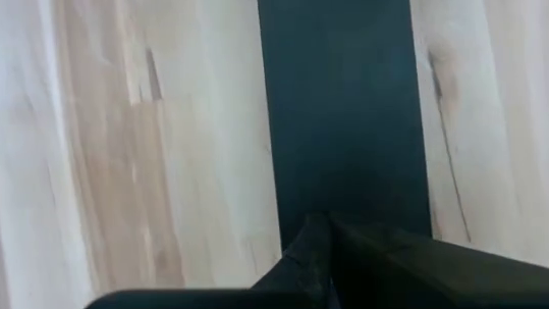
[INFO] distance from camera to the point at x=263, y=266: 144 mm.
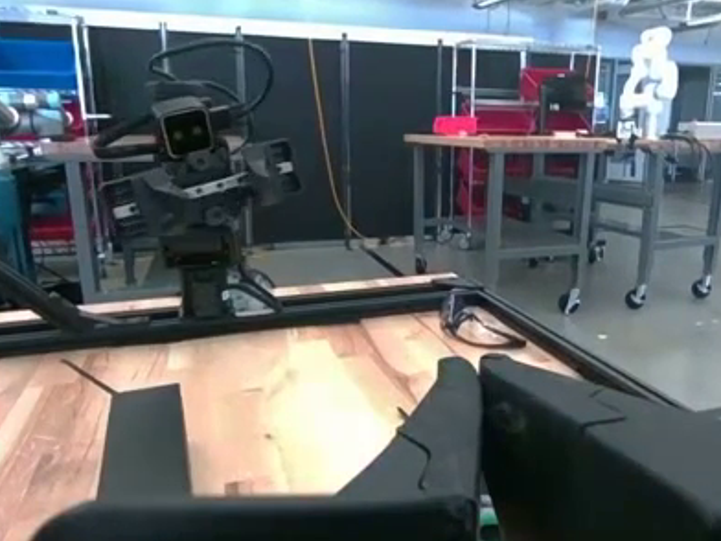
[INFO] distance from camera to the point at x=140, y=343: 717 mm.
